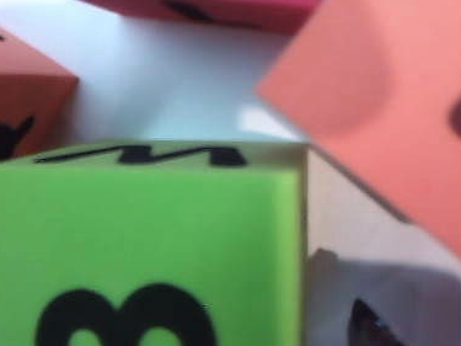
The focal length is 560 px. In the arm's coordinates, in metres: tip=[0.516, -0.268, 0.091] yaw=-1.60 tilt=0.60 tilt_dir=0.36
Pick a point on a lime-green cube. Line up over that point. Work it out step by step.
Lime-green cube: pixel (144, 272)
Spot straight below the gripper: (158, 320)
Error right in the picture ≈ 0.001 m
Error up in the picture ≈ 0.011 m
Picture right, in the arm's axes = (cos(yaw), sin(yaw)) = (cos(-1.60), sin(-1.60)) = (-0.029, -1.000)
Picture up, in the arm's axes = (-sin(yaw), cos(yaw)) = (1.000, -0.029)
Move = error right × picture right + error up × picture up = 0.001 × (-0.029, -1.000) + 0.011 × (1.000, -0.029) = (0.011, -0.001) m
Goal = tip + move = (0.516, -0.268) + (0.011, -0.001) = (0.527, -0.269) m
Distance to move = √(0.011² + (-0.001)²) = 0.011 m
Lined up already (within 0.02 m)? 0.011 < 0.02, so yes
